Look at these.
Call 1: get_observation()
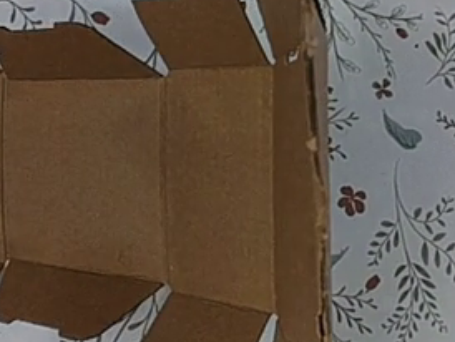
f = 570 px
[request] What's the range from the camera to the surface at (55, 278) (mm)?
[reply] 285 mm
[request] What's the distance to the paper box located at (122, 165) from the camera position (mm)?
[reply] 277 mm
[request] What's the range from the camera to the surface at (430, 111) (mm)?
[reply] 319 mm
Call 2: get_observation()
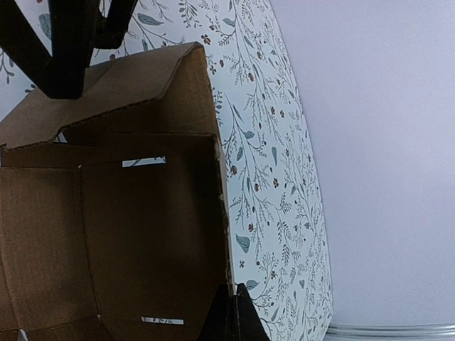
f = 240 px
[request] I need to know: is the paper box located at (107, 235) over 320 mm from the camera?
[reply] no
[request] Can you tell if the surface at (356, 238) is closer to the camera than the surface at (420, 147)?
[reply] no
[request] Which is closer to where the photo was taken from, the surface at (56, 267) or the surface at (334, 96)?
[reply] the surface at (56, 267)
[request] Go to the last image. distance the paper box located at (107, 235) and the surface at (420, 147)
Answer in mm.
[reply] 578 mm
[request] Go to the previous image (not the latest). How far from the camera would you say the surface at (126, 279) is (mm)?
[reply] 281 mm
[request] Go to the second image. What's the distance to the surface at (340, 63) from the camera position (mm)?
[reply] 480 mm
